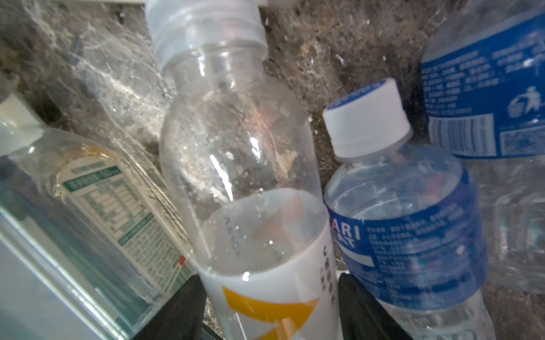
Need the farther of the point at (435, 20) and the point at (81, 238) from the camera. The point at (435, 20)
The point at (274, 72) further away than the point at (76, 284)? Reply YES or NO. YES
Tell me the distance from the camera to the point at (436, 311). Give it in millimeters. Around 75 mm
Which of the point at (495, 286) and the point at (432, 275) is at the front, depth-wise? The point at (432, 275)
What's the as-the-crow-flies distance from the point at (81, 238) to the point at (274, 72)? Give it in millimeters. Around 112 mm
